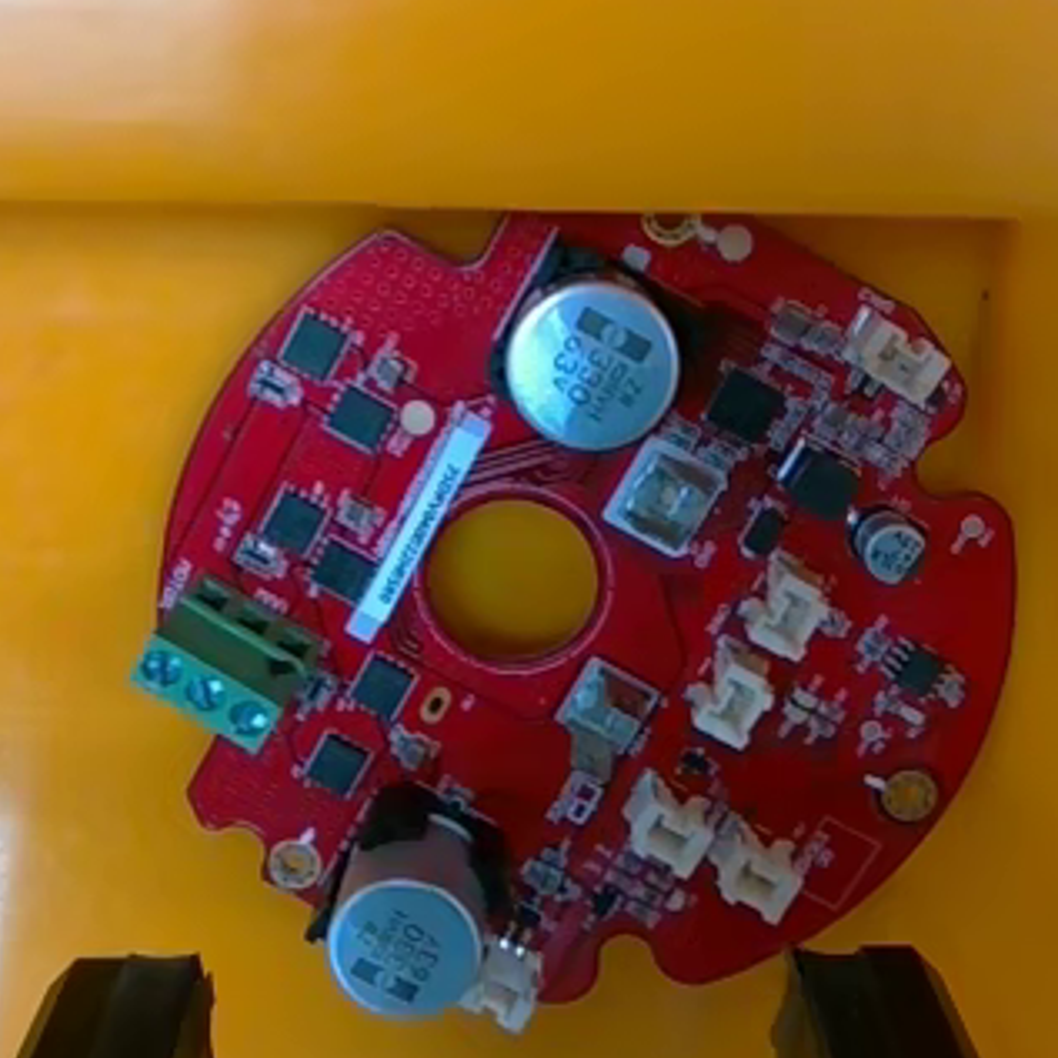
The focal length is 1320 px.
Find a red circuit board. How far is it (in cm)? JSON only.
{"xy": [819, 775], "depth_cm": 14.3}
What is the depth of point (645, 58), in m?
0.07
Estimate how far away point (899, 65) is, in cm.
7.1
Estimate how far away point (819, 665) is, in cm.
14.1
